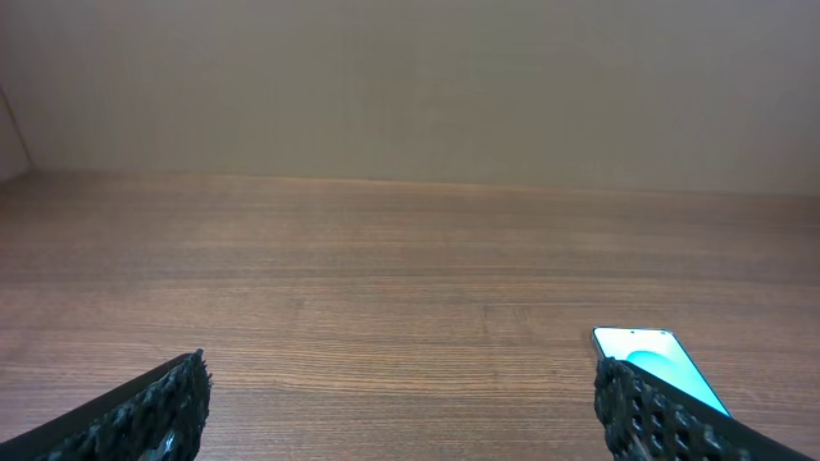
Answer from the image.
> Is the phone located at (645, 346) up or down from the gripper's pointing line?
Down
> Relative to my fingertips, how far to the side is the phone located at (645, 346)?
Right: 192 mm
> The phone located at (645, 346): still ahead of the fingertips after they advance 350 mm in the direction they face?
No
